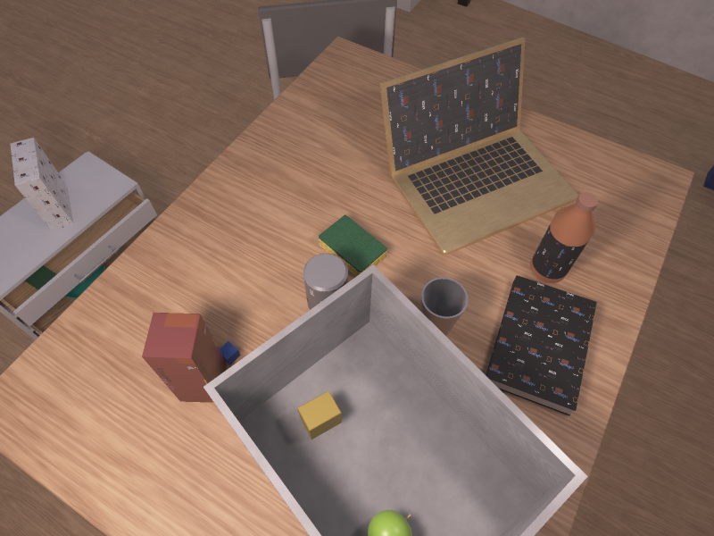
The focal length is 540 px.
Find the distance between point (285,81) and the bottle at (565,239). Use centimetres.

around 212.8 cm

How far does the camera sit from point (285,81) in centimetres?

around 268.9 cm

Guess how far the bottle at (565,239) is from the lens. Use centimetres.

around 88.9 cm

